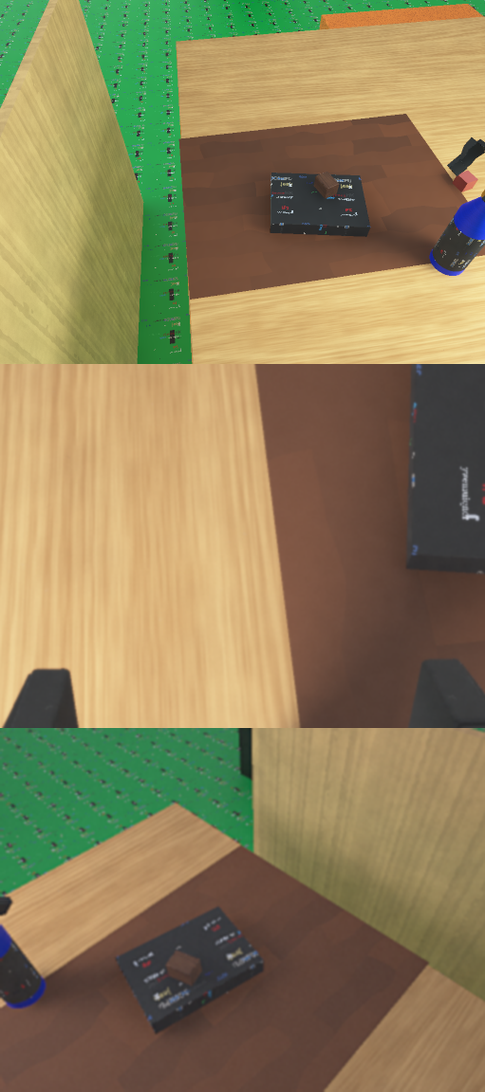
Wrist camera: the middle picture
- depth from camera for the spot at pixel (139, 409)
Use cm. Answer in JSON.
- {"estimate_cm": 39.4}
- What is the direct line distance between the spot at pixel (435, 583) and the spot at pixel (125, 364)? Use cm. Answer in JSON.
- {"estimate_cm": 26.1}
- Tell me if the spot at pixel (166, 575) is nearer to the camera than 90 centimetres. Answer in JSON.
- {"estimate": true}
